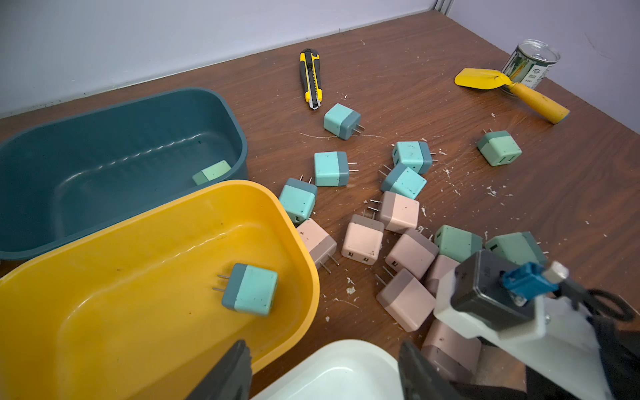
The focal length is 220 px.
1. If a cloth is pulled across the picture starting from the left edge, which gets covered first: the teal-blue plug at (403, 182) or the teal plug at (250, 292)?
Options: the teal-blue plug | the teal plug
the teal plug
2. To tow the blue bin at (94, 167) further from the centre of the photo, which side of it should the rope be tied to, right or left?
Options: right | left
left
